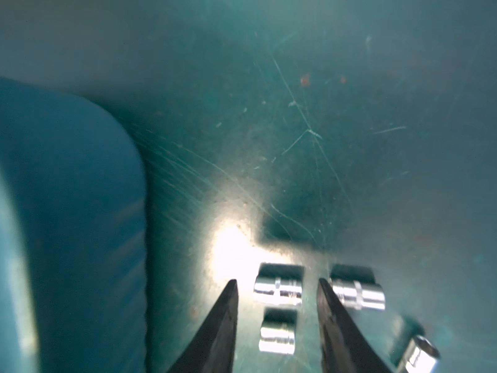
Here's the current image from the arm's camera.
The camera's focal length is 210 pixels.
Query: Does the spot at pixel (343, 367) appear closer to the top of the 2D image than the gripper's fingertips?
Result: No.
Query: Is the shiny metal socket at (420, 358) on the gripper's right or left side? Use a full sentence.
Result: To center on the shiny metal socket at (420, 358), the arm must translate right.
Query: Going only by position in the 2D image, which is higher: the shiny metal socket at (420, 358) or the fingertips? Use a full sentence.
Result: In the 2D image, the fingertips appear higher than the shiny metal socket at (420, 358).
